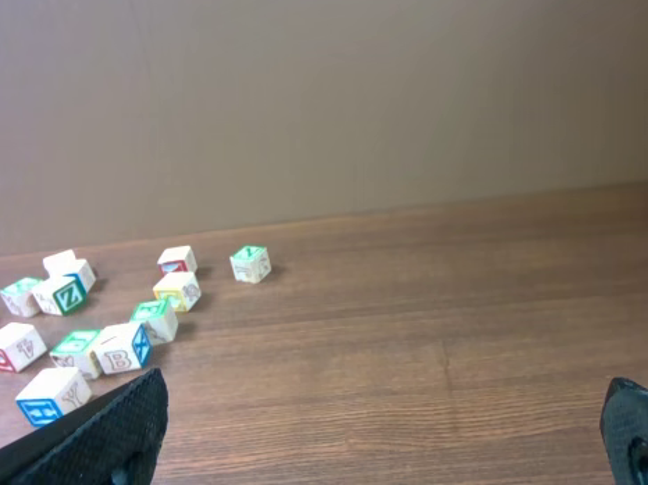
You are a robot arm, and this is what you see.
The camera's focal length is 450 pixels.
**If you nudge a selection box from the green-faced cube at pixel (252, 267) to the pale cube at pixel (57, 392) on this image using arrow keys, do you press left or right?
(a) right
(b) left**
b

**Using a heat-style depth colormap where near is light and far is dark, would the pale cube at pixel (57, 392) or the green-faced cube at pixel (252, 267) be the darker patch? Select the pale cube at pixel (57, 392) or the green-faced cube at pixel (252, 267).
(a) the green-faced cube
(b) the pale cube**
a

**On which side of the green-faced cube at pixel (252, 267), right or left as the camera sees it, should a brace go so it doesn't tip when the gripper pushes it sideways?
(a) left
(b) right**
a

**Suppose a robot drags the pale cube at pixel (57, 392) a little to the left. Relative to the image, is that toward the centre or away from the centre?
(a) away from the centre
(b) toward the centre**
a

**Would the pale cube at pixel (57, 392) take up less of the picture if it were relocated to the green-faced cube at pixel (252, 267)'s position?
(a) yes
(b) no**
a

